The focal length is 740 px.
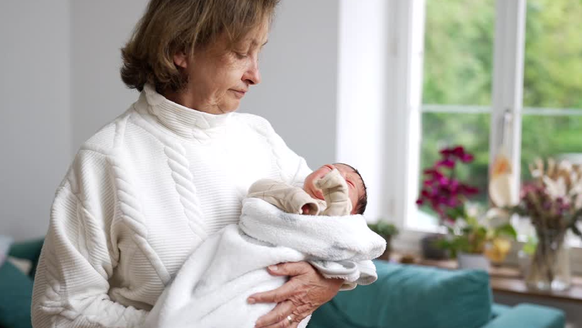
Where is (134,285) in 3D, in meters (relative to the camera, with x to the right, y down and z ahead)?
(-0.27, 0.21, 1.25)

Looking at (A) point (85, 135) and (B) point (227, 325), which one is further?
(A) point (85, 135)

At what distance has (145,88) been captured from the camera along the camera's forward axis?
1344 mm

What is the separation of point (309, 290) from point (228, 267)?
0.55ft

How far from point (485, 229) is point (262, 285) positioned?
2.23 m

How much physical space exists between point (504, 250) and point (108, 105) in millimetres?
2160

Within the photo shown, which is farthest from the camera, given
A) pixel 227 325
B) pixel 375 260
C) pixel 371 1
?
pixel 371 1

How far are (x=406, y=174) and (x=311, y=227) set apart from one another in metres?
2.54

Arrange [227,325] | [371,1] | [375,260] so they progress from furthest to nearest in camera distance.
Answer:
[371,1]
[375,260]
[227,325]

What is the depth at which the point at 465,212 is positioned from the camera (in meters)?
3.36

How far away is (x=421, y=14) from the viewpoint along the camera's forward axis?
3.72 metres

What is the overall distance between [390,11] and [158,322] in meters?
2.85

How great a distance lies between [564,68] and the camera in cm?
344

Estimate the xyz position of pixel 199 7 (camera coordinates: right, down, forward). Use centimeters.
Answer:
(-16, -27, 127)

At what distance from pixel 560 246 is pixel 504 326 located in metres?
0.68

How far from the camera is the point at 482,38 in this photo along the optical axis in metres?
3.58

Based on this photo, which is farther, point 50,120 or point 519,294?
point 50,120

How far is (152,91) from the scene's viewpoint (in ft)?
4.37

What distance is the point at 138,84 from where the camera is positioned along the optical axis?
4.49ft

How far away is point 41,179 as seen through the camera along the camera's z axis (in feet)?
13.0

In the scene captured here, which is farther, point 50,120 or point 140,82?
point 50,120

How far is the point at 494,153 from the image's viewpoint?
3.51 m

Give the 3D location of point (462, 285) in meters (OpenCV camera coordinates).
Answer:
(0.59, 0.42, 2.54)
